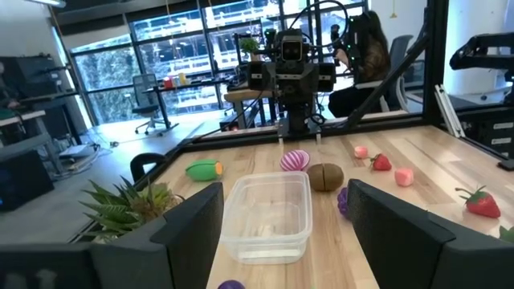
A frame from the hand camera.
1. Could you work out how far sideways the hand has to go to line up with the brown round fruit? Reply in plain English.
I'd say 4.1 inches to the right.
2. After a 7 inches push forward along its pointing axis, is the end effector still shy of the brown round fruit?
yes
